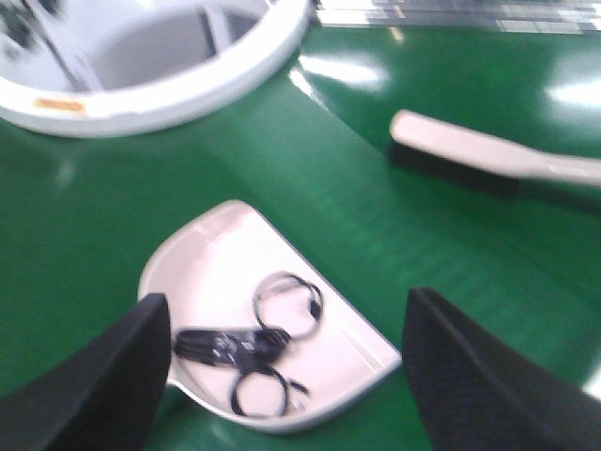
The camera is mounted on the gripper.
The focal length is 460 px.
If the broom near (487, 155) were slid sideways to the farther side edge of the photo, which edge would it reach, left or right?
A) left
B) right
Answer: A) left
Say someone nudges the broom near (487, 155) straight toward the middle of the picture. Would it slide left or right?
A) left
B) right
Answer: A) left
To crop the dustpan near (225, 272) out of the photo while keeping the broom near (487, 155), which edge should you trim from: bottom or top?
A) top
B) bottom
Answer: B) bottom
